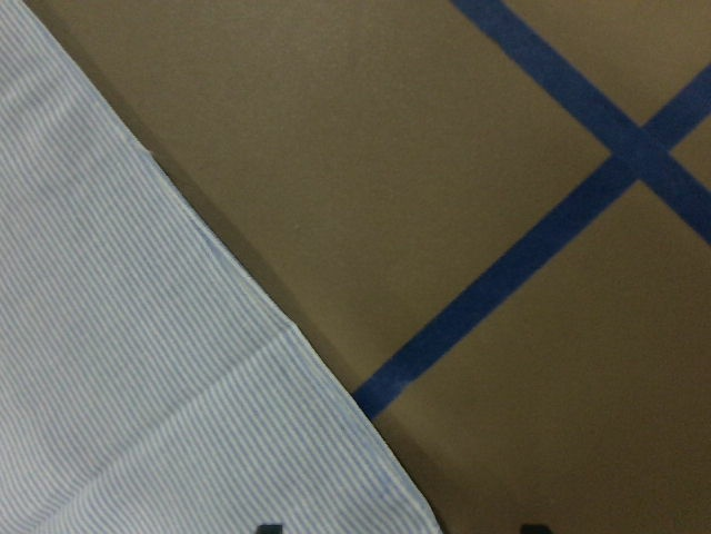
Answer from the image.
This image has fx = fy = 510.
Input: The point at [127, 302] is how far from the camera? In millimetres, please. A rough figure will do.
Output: 176
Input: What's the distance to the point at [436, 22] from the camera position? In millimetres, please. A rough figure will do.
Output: 158
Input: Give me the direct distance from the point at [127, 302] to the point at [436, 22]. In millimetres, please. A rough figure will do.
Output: 136
